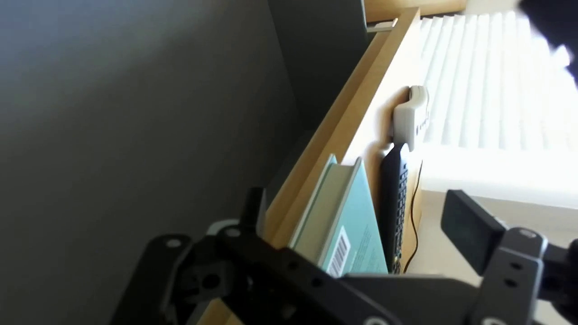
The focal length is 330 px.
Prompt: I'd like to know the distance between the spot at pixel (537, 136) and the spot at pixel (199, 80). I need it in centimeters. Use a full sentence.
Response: In the real scene, the spot at pixel (537, 136) and the spot at pixel (199, 80) are separated by 79.4 centimetres, point to point.

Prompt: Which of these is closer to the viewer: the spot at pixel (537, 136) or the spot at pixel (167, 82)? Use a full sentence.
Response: Comparing the spot at pixel (537, 136) and the spot at pixel (167, 82), the smaller distance from the camera belongs to the spot at pixel (167, 82).

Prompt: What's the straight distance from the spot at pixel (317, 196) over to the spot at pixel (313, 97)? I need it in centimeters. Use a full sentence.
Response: Taking depth into account, the spot at pixel (317, 196) and the spot at pixel (313, 97) are 44.7 centimetres apart.

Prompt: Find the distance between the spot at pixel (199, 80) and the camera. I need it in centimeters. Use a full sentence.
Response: Judging by eye, the spot at pixel (199, 80) is 43.8 centimetres from the camera.

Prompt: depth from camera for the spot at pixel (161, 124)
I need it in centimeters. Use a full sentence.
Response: In this image, the depth of the spot at pixel (161, 124) is roughly 39.3 centimetres.

